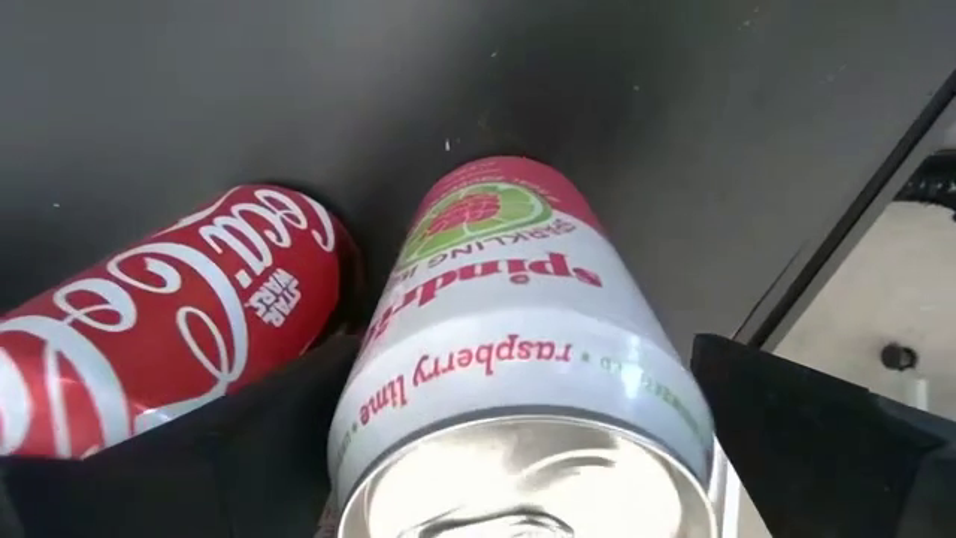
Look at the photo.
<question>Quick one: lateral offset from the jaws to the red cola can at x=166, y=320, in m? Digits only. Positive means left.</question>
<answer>+0.073</answer>
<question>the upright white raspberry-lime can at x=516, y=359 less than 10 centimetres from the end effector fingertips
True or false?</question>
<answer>true</answer>
